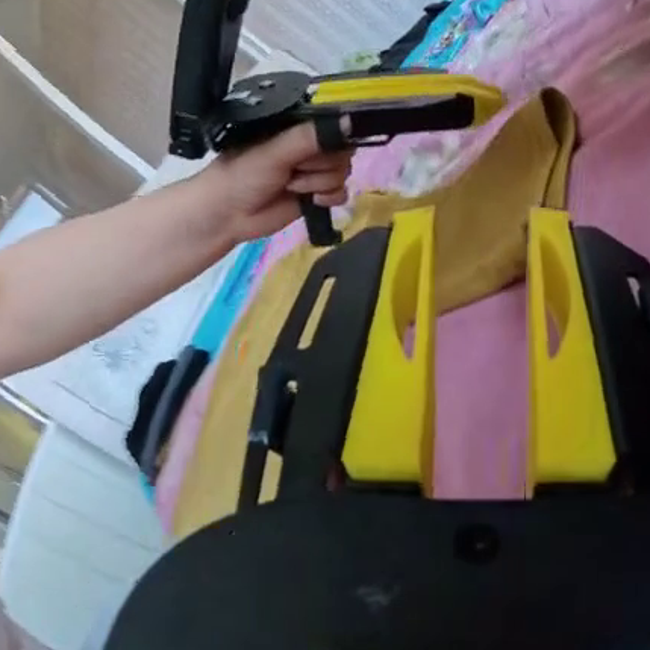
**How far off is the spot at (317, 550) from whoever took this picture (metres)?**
It's about 0.056 metres away.

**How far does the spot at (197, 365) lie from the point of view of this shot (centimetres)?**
Close to 126.5 centimetres.

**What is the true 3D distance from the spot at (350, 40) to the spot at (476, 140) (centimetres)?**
Around 214.2 centimetres, point to point.

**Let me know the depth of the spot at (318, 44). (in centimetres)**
I'd say 214.2 centimetres.

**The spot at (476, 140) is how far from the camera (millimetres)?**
That's 380 millimetres.

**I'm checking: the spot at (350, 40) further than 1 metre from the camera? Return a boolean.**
true

